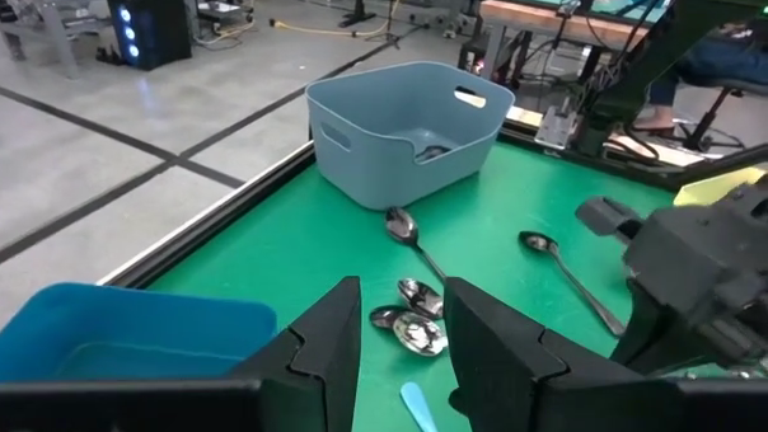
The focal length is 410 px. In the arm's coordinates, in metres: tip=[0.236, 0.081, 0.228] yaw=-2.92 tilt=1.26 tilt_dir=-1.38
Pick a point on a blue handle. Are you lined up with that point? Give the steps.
Blue handle: pixel (413, 398)
Where the gripper would land if lowered vertically: below the picture
Offset right in the picture: about 0.053 m
Offset up in the picture: about 0.103 m
Picture right, in the arm's axes = (cos(yaw), sin(yaw)) = (cos(-2.92), sin(-2.92)) = (-0.976, -0.220)
Picture up, in the arm's axes = (-sin(yaw), cos(yaw)) = (0.220, -0.976)
Move = offset right * picture right + offset up * picture up = 0.053 * (-0.976, -0.220) + 0.103 * (0.220, -0.976) = (-0.029, -0.112) m
New position = tip + move = (0.236, 0.081) + (-0.029, -0.112) = (0.207, -0.031) m
Length of the move = sqrt((-0.029)^2 + (-0.112)^2) = 0.116 m
Lined up (within 0.02 m)? 0.116 >= 0.02, so no
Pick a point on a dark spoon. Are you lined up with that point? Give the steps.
Dark spoon: pixel (534, 240)
Where the gripper would land if lowered vertically: below the picture
Offset right in the picture: about 0.219 m
Offset up in the picture: about 0.308 m
Picture right, in the arm's axes = (cos(yaw), sin(yaw)) = (cos(-2.92), sin(-2.92)) = (-0.976, -0.220)
Picture up, in the arm's axes = (-sin(yaw), cos(yaw)) = (0.220, -0.976)
Move = offset right * picture right + offset up * picture up = 0.219 * (-0.976, -0.220) + 0.308 * (0.220, -0.976) = (-0.146, -0.349) m
New position = tip + move = (0.236, 0.081) + (-0.146, -0.349) = (0.090, -0.268) m
Length of the move = sqrt((-0.146)^2 + (-0.349)^2) = 0.378 m
Lined up (within 0.02 m)? 0.378 >= 0.02, so no
